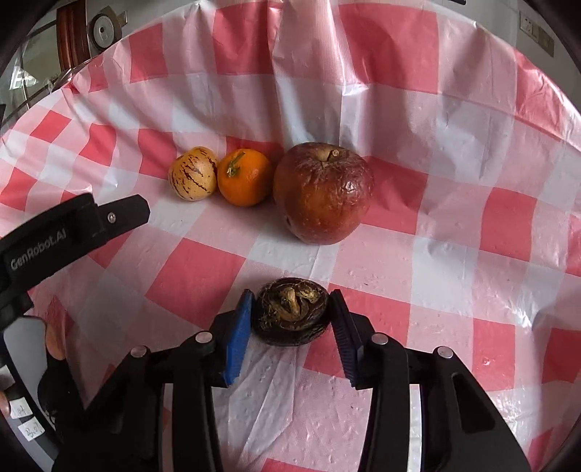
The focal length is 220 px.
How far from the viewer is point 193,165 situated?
6.05 inches

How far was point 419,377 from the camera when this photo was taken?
2.41 inches

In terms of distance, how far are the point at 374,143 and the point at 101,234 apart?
0.166m

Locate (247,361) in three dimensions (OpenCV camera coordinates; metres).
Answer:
(-0.024, 0.066, 0.106)

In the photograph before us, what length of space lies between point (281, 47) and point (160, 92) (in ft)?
0.406

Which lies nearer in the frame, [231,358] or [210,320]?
[231,358]

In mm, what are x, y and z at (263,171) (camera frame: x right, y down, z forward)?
(-20, -49, 154)

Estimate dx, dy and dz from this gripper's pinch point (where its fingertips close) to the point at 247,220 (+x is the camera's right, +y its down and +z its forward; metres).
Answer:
(-0.035, -0.051, 0.041)

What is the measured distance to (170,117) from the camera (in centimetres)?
16.1

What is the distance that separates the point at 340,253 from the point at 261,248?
55 millimetres

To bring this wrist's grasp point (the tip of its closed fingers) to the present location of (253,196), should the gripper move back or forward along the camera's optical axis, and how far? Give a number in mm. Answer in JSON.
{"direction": "forward", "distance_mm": 29}

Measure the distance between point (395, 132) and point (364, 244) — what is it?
0.081 meters

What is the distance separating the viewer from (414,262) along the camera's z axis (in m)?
0.146

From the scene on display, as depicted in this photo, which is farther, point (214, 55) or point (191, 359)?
point (214, 55)

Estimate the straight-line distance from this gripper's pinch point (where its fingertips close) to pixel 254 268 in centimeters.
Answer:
3.4

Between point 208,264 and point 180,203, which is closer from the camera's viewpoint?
point 208,264

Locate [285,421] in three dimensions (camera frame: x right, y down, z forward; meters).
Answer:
(-0.003, 0.092, 0.085)

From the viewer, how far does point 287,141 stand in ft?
0.495

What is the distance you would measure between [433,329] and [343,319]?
0.076m

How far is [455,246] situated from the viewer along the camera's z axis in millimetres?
139

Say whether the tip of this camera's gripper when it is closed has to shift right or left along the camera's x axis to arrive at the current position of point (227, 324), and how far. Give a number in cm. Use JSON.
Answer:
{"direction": "left", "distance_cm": 2.8}

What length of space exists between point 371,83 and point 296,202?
8.6cm

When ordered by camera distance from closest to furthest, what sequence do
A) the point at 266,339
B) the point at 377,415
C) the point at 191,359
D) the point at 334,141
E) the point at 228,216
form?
the point at 377,415 < the point at 191,359 < the point at 266,339 < the point at 334,141 < the point at 228,216

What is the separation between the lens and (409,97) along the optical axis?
96 millimetres

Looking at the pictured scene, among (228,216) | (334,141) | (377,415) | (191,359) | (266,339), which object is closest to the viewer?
(377,415)

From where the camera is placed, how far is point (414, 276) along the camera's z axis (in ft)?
0.455

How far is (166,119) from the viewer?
163 mm
